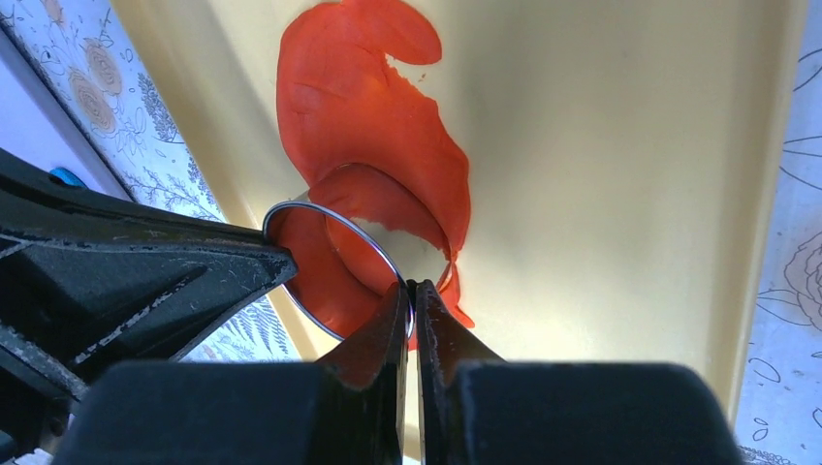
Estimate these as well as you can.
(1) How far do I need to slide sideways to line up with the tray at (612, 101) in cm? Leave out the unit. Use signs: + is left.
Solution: -5.3
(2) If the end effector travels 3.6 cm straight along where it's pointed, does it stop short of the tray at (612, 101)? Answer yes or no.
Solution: No
